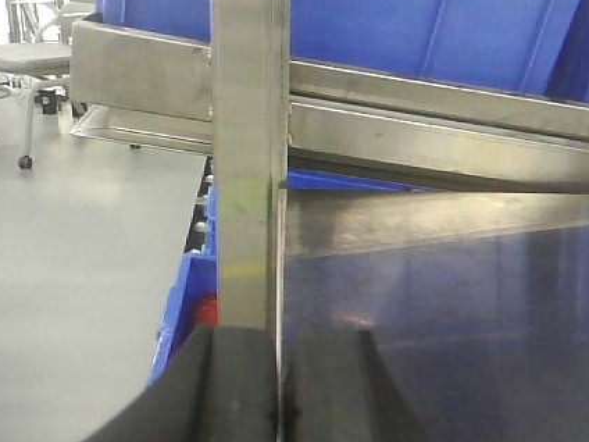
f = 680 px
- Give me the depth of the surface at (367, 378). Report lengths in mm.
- 97 mm or so.
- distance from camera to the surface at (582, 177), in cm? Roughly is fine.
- The camera is 63 cm from the surface at (582, 177).
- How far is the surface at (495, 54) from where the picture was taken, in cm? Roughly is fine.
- Looks like 67 cm.
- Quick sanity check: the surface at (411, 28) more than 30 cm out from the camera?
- yes
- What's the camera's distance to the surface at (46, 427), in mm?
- Somewhere near 1352 mm.
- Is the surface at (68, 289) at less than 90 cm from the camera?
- no
